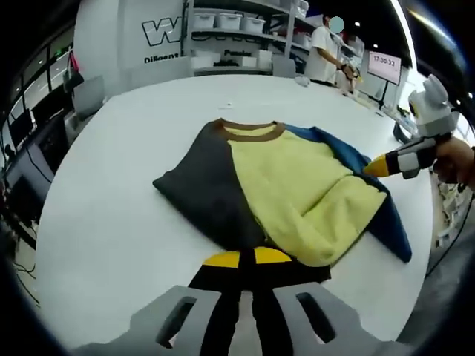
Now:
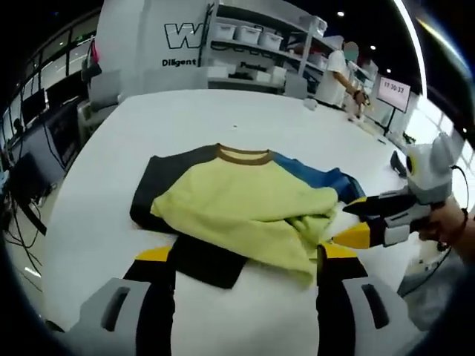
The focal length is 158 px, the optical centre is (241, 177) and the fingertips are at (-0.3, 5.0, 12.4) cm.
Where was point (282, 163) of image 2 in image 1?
[299, 133]
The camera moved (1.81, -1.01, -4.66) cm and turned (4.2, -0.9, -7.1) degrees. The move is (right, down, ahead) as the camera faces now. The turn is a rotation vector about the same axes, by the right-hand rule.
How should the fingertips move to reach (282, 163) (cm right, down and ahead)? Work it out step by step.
In image 1: (299, 133)
Lens distortion: too large to triangulate
Depth by eye ≈ 33.6 cm
Right of the camera ≈ 9.0 cm
Down from the camera ≈ -3.1 cm
Offset = (right, down, depth) − fingertips = (9.0, -3.1, 33.6) − (-0.3, 5.0, 12.4) = (9.3, -8.1, 21.2) cm
Between the fingers? no
